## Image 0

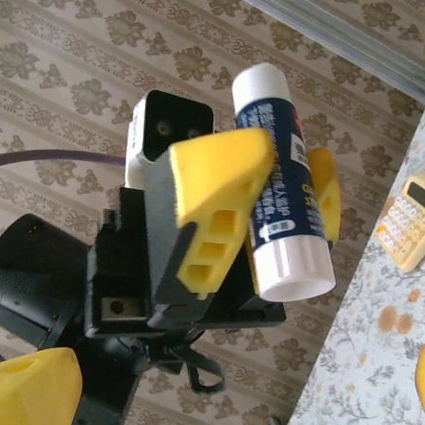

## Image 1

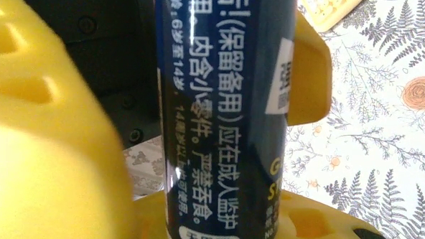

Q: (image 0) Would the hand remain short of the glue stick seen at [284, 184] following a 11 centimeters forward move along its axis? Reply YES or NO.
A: NO
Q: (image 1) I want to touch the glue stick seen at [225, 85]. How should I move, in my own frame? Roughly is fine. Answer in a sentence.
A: The move that takes the tool tip to the glue stick seen at [225, 85], in its own frame, is 0 centimeters right, 5 centimeters up and 3 centimeters back.
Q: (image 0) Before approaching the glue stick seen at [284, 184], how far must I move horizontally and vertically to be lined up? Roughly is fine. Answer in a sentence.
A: Aligning the claw with the glue stick seen at [284, 184] in the tool frame takes 1 centimeter right and 3 centimeters up.
